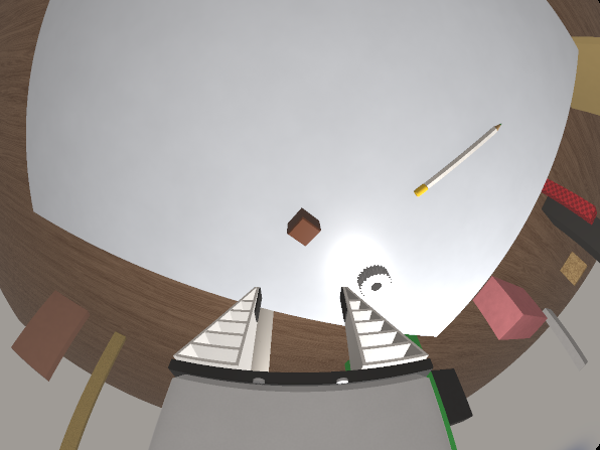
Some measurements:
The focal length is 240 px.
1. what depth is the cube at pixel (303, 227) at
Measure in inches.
8
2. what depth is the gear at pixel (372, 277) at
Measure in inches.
10
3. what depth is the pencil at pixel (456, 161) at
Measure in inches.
8
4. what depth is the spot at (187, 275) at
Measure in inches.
10
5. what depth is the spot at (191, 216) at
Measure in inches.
9
